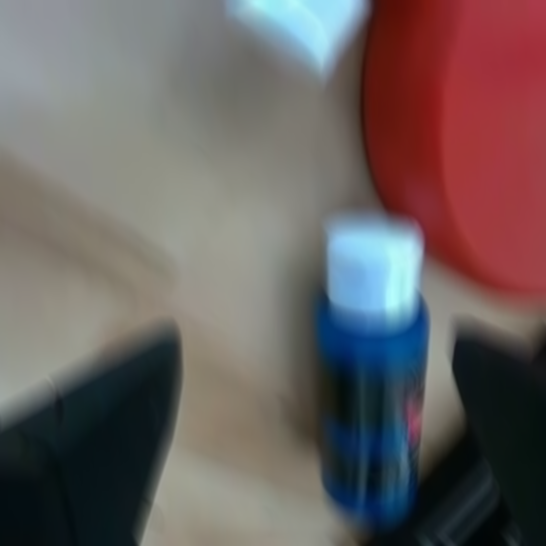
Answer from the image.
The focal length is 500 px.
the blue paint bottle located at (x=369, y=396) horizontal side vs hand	Right
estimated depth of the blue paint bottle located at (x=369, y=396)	14.6 cm
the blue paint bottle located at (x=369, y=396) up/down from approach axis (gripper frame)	Down: 3.1 cm
